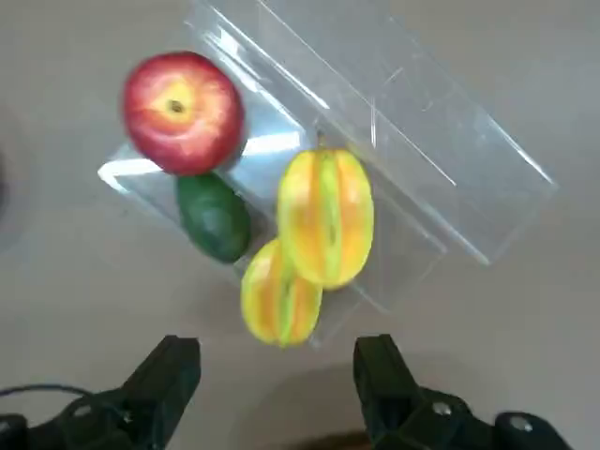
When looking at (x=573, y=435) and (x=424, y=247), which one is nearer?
(x=424, y=247)

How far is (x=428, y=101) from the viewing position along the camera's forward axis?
24.7 centimetres

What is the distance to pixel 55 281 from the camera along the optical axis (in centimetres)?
38.8

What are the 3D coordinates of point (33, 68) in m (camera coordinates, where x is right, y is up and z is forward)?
(-0.265, 0.157, 0.353)

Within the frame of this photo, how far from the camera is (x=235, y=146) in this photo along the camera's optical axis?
0.25 metres

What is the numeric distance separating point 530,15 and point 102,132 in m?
0.46

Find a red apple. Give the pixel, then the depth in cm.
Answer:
[183,112], 22.0 cm

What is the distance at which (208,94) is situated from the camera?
22.1 cm

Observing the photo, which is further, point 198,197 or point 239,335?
point 239,335

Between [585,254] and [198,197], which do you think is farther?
[585,254]

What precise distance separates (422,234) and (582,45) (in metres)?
0.27

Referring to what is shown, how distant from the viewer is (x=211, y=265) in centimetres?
39.7

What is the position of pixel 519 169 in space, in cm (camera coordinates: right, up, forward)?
(15.4, 4.2, 25.5)

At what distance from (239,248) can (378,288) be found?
17.8cm

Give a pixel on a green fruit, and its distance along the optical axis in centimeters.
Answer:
(215, 214), 30.7 centimeters

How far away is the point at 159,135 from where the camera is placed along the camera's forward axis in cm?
21.9

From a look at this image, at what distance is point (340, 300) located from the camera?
0.41 m

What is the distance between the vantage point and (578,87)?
39.6 cm

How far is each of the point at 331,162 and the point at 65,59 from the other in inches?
11.71
